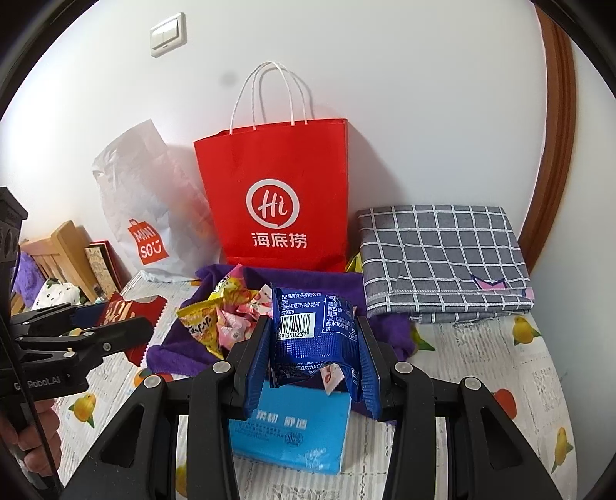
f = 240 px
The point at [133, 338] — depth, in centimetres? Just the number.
11.5
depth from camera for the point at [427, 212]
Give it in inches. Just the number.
16.7
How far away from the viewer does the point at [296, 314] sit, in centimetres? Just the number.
11.0
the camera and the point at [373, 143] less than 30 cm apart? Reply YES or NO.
NO
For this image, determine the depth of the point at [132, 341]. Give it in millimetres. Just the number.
113
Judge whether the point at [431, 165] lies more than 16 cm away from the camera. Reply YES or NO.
YES
